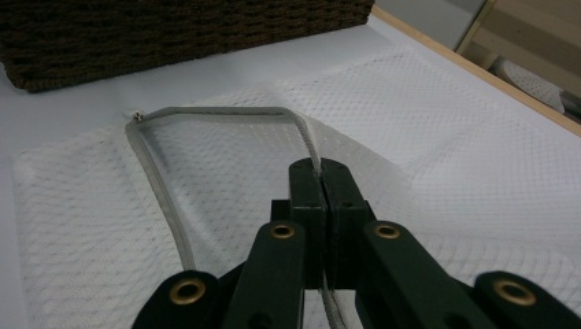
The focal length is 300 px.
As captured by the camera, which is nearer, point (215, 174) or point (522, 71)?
point (215, 174)

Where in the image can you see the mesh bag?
(446, 150)

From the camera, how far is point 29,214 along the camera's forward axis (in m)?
0.151

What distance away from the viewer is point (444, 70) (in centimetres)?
33.7

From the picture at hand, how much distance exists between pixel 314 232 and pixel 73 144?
178mm

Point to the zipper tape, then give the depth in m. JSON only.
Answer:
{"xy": [226, 114], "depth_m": 0.222}

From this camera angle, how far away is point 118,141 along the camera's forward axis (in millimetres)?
191

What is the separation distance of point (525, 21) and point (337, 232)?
1417 millimetres

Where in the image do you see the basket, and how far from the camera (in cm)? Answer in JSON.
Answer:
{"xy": [171, 32], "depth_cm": 23.8}

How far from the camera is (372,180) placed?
20.6 centimetres

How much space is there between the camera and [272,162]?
201 mm

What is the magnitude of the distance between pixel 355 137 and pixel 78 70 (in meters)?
0.209

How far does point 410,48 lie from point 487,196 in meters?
0.217

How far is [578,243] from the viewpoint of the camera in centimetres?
20.0

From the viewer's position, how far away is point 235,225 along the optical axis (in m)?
0.165

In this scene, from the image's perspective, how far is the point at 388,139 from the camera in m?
0.239

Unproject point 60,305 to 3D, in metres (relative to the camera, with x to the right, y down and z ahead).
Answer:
(-0.098, 0.061, 0.127)

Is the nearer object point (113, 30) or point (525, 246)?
point (525, 246)

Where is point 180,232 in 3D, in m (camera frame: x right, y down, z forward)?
(-0.058, 0.036, 0.158)

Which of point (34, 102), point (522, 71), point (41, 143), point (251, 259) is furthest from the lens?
point (522, 71)
